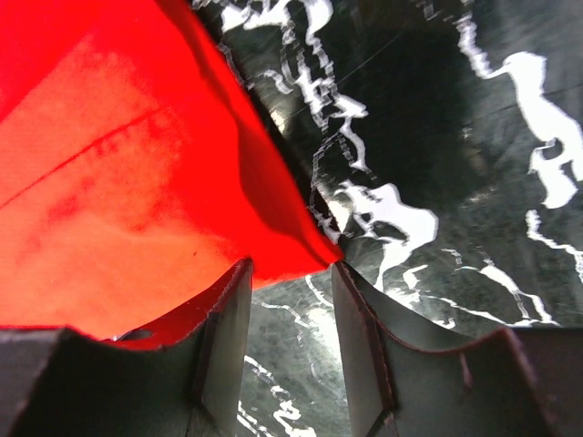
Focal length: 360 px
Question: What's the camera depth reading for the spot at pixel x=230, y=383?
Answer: 104 mm.

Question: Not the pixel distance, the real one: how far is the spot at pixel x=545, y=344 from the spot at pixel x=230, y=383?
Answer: 90 mm.

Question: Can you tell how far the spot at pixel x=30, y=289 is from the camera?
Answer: 210 mm.

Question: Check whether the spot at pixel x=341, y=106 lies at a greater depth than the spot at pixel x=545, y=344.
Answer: Yes.

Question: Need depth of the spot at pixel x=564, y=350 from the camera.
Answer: 33 mm.

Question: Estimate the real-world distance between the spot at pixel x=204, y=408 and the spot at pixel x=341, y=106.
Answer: 90 mm.

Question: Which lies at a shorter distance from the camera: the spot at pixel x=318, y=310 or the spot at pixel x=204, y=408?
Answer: The spot at pixel x=204, y=408.

